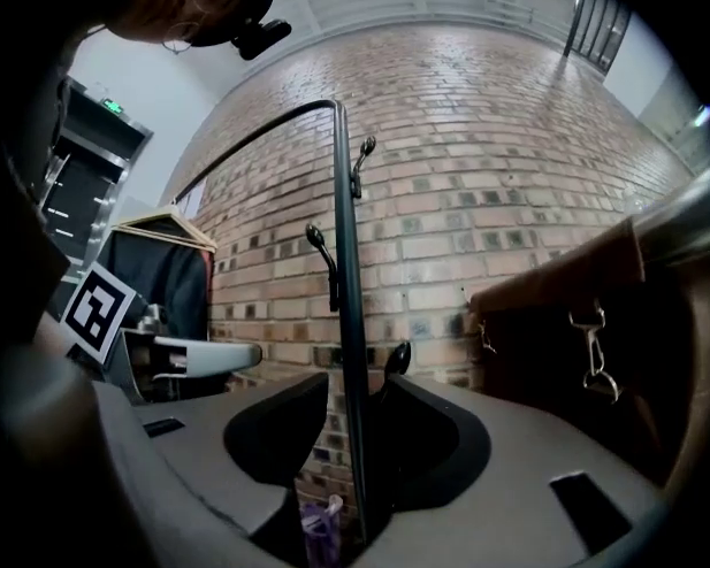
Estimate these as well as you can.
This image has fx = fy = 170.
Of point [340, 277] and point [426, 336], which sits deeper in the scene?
point [426, 336]
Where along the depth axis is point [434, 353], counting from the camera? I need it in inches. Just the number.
13.7
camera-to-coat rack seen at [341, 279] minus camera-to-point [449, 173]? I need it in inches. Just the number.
-8.9
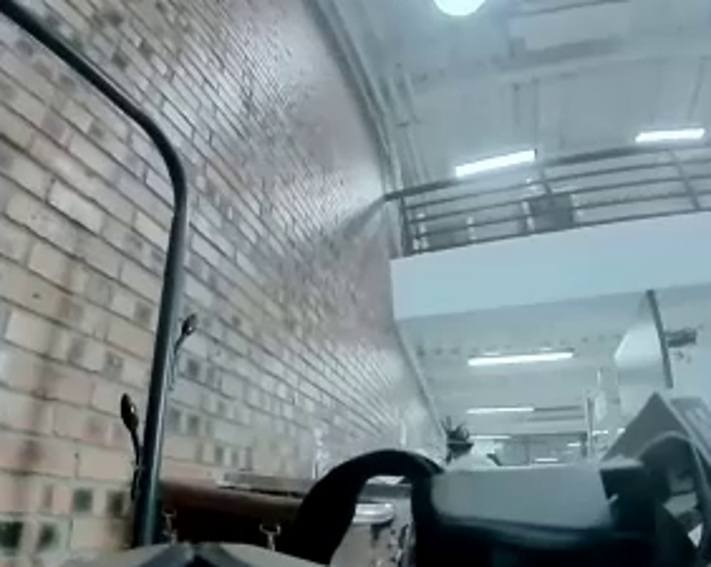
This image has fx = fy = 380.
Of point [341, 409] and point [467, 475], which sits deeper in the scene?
point [341, 409]
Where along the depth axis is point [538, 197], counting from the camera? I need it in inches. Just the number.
171.1
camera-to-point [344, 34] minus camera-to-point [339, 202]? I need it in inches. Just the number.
75.8
